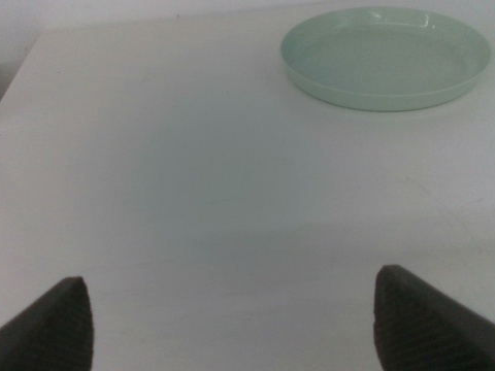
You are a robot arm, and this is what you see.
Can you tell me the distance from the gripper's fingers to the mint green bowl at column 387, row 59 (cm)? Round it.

39 cm

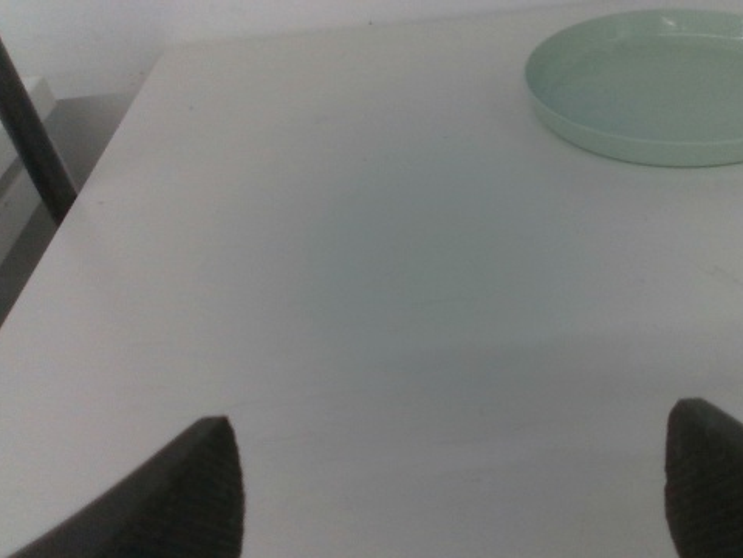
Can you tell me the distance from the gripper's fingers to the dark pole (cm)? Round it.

38 cm

